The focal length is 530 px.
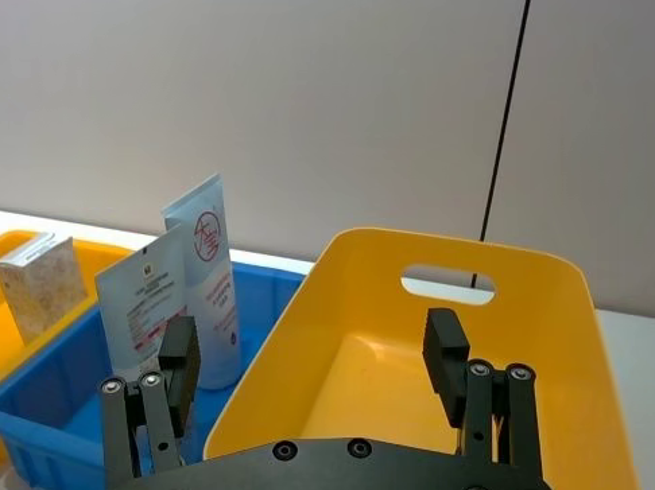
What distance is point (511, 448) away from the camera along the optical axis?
0.453 feet

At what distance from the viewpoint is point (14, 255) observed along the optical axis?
1.392 feet

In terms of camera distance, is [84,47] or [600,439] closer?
[600,439]

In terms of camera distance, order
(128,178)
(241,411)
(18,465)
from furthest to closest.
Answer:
(128,178)
(18,465)
(241,411)

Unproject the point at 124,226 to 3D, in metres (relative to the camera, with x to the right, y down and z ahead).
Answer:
(-0.281, -0.025, 0.718)

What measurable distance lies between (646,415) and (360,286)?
0.265m

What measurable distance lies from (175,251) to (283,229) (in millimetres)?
333

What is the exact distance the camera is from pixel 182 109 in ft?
2.010

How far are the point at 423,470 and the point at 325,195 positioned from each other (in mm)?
518

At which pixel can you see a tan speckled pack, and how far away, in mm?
(41,286), 432 mm

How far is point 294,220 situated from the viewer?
647 millimetres

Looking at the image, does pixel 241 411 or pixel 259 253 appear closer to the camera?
pixel 241 411

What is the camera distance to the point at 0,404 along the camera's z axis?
13.14 inches

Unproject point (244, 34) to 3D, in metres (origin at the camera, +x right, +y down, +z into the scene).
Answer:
(-0.087, -0.219, 0.554)

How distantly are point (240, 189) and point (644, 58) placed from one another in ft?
1.389

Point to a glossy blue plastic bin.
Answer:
[46,422]

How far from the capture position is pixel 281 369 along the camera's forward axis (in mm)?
348

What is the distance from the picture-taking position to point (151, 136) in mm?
640

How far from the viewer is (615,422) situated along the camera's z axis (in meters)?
0.279
